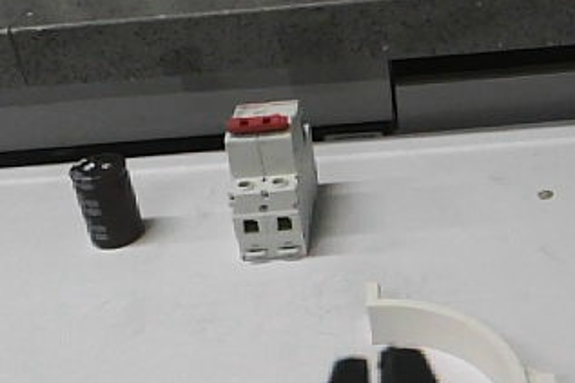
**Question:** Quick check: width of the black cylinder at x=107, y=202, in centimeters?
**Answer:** roughly 3.0 cm

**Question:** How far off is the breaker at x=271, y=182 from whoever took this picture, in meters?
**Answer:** roughly 0.459 m

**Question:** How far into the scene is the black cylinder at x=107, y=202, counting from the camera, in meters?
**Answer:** roughly 0.488 m

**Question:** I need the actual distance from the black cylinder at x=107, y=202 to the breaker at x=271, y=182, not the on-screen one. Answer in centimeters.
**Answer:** roughly 9.7 cm

